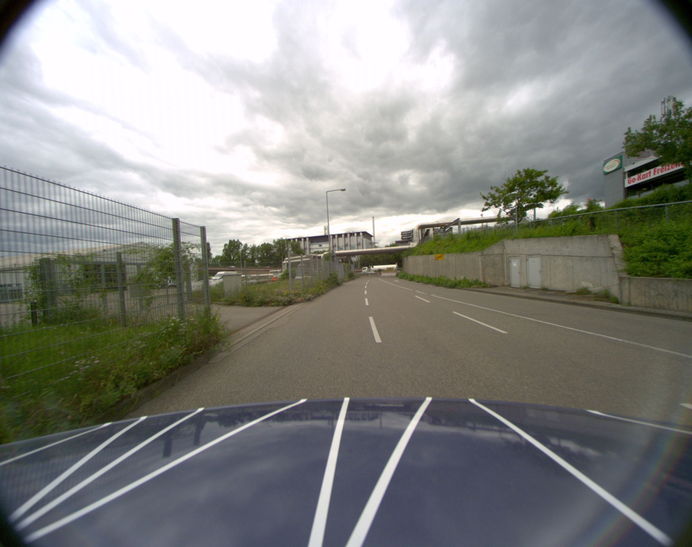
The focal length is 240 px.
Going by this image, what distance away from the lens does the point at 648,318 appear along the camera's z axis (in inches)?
279

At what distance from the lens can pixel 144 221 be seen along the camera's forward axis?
3951 millimetres

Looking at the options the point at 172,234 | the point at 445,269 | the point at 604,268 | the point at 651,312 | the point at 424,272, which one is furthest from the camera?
the point at 424,272

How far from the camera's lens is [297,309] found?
36.2ft

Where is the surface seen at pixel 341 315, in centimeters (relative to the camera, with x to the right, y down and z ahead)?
(-23, 150, 938)

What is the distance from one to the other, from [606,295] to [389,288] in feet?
40.5

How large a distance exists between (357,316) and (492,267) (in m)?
13.6

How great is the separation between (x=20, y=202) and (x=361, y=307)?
9389 mm

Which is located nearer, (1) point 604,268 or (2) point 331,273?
(1) point 604,268

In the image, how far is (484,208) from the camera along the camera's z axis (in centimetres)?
2580

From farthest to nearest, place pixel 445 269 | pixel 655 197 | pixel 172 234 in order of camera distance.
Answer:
pixel 445 269, pixel 655 197, pixel 172 234

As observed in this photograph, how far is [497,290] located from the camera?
569 inches

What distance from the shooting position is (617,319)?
7065 millimetres

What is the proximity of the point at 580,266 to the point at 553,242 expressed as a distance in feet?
6.17

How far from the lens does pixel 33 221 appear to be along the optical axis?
2.58m

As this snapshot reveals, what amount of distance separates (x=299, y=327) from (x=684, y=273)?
37.5ft

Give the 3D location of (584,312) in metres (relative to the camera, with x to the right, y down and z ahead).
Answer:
(8.01, 1.21, 8.22)

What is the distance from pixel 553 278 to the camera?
13.1m

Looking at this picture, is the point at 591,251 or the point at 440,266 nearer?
the point at 591,251

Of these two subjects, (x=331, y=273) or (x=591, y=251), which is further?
(x=331, y=273)

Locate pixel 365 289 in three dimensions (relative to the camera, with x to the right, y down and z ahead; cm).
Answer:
(147, 108, 1992)

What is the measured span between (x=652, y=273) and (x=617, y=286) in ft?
3.66

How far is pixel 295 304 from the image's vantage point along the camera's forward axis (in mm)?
12142
